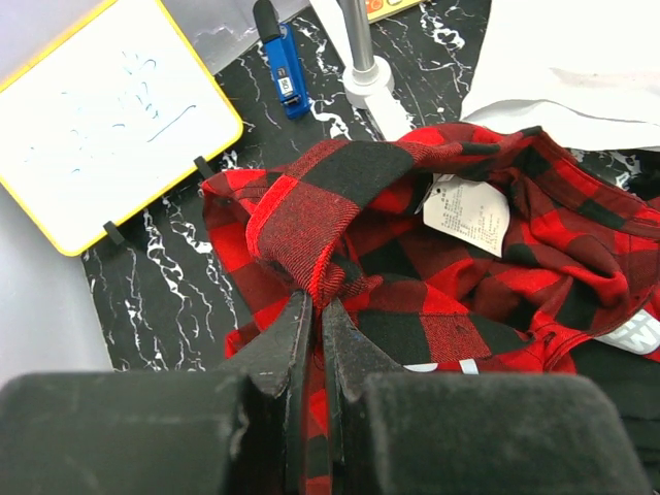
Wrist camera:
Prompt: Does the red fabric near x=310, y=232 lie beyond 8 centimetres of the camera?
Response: Yep.

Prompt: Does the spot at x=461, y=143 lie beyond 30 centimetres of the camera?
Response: Nope.

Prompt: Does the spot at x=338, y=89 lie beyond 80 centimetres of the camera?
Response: Nope.

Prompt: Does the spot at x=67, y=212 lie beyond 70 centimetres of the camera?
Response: Nope.

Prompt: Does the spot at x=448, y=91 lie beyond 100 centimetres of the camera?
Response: Nope.

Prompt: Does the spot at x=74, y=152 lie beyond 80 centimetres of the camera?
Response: Nope.

